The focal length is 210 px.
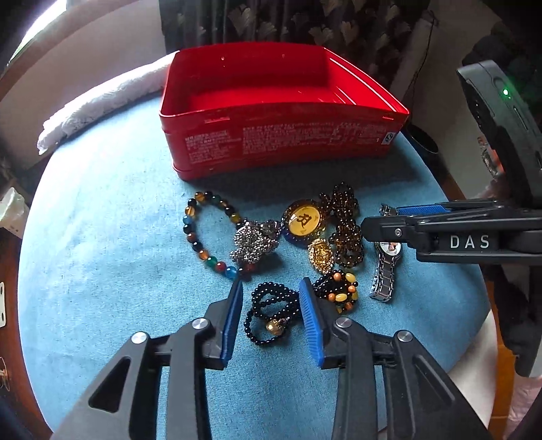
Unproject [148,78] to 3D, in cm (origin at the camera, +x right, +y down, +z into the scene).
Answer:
(-19.6, -24.3, 22.1)

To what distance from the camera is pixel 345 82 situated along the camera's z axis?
0.251 m

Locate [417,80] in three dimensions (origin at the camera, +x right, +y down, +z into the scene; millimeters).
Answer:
(837, -860, 725)

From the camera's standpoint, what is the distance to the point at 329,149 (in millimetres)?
189

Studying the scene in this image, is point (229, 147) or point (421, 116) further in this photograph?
point (421, 116)

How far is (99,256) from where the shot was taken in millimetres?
132

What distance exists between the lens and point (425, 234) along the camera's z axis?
0.083m

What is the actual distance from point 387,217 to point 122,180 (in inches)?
9.46

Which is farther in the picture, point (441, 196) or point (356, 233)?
point (441, 196)

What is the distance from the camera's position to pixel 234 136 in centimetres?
14.6

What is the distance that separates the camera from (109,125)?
21.0cm

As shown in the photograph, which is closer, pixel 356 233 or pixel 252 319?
pixel 252 319

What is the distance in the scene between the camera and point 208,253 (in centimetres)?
14.3

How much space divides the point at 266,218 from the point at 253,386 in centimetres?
12.5

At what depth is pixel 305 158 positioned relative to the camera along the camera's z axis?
0.192 metres

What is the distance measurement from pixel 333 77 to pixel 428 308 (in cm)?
35.8

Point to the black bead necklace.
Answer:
(269, 315)

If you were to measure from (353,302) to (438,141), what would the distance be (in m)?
1.267
